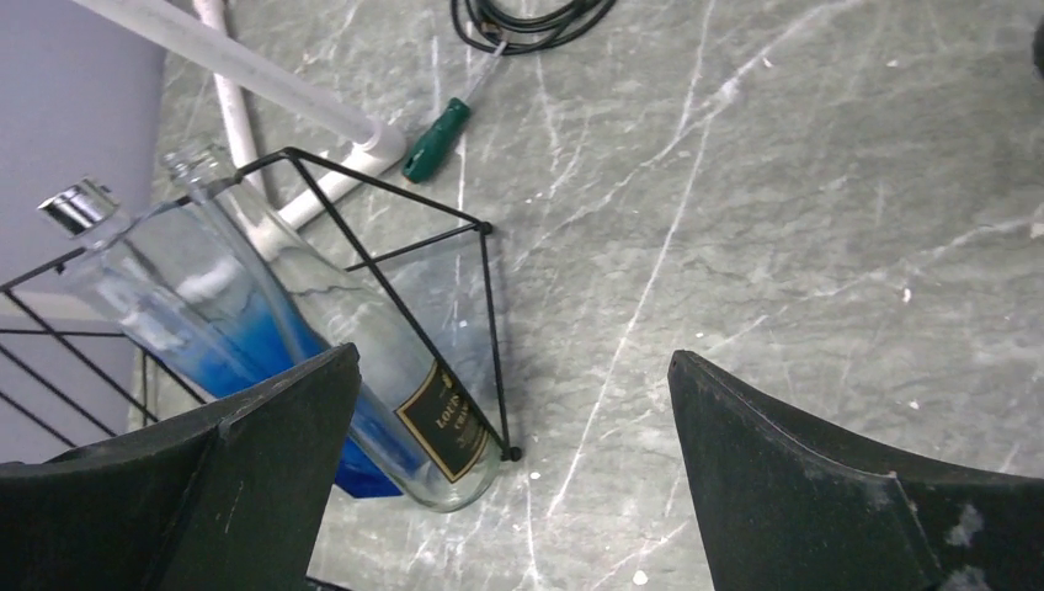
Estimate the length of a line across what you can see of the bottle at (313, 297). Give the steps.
True span: about 29.0 cm
Opposite edges: (189, 144), (475, 498)
Span in pixels = sqrt((475 - 189)^2 + (498 - 144)^2) = 455 px
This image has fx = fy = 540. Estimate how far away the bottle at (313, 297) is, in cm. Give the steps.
Distance from the camera = focal length * true span / span in pixels = 540 * 29.0 / 455 = 34.4 cm
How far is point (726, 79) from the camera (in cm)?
39.5
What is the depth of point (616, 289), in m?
0.416
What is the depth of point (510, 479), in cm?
44.0
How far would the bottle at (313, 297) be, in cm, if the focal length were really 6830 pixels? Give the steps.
Distance from the camera = focal length * true span / span in pixels = 6830 * 29.0 / 455 = 435.3 cm
